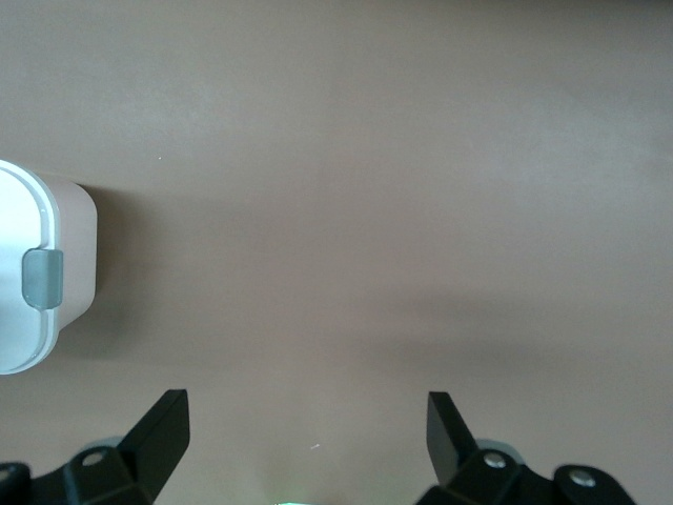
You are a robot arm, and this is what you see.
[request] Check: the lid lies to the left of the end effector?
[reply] Yep
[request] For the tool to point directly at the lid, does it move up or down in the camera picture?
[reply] Up
